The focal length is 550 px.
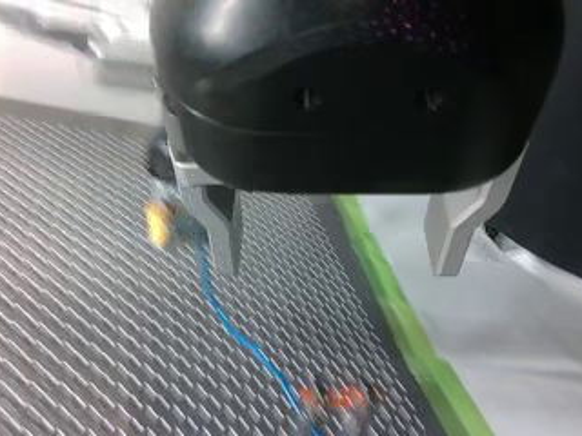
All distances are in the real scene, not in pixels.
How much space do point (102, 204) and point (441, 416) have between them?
0.415 m

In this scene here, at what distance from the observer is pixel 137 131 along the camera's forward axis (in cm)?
79.6

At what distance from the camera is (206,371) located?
0.459 m

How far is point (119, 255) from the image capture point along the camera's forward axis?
551 millimetres

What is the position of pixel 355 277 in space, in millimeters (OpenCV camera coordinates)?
(76, 69, 644)

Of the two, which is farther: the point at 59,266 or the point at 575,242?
the point at 575,242

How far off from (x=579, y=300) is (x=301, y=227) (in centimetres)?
42.4

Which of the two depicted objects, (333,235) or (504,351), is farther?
(333,235)

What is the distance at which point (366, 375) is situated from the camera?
1.673 ft

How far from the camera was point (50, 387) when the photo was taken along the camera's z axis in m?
0.402

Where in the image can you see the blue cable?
(235,331)

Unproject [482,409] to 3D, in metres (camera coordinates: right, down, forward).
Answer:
(0.182, 0.182, 0.518)

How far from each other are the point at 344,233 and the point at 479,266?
0.735 ft

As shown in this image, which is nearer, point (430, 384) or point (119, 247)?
point (430, 384)

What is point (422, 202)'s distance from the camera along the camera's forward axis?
0.896m

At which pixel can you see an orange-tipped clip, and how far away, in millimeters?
[339, 400], 474 millimeters

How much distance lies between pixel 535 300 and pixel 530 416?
26.0cm

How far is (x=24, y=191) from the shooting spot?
0.595m

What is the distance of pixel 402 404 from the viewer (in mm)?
492
